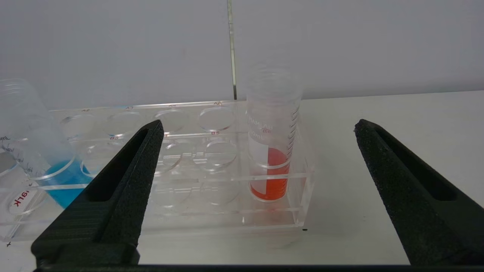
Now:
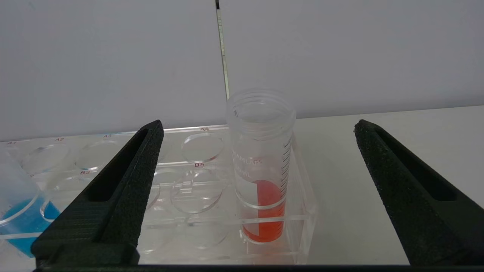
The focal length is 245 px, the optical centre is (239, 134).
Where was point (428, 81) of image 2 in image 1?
[420, 68]
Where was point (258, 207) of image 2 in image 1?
[267, 167]
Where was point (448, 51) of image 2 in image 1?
[440, 40]
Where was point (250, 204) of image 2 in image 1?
[260, 164]
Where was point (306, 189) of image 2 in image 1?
[304, 161]
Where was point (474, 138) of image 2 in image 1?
[457, 121]
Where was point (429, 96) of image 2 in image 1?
[420, 82]
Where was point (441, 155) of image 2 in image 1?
[426, 135]
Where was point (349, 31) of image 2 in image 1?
[350, 18]
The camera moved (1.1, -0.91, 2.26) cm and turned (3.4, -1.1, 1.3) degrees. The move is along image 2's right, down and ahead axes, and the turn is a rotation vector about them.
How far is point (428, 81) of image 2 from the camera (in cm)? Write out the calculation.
Match in image 1: (420, 68)
Lens distortion: small
With the camera's turn undone = (420, 68) rotated by (-3.4, 1.1, -1.3) degrees = (423, 78)
Parallax in x = 423 - 428 = -5 px, too small to triangulate
Estimated depth ≈ 29.7 cm
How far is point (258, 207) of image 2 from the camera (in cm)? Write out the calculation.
Match in image 1: (267, 167)
Lens distortion: small
With the camera's turn undone = (267, 167) rotated by (-3.4, 1.1, -1.3) degrees = (273, 181)
Parallax in y = 181 - 207 = -26 px
Pixels from centre = 181 - 134 = 47 px
Depth = (focal length · move down - pixels from centre · move ahead) / parallax = (245 · (-0.91) - 47 · 2.26) / (-26) = (-222.95 - 106.22) / (-26) = -329.17 / (-26) = 12.7 cm
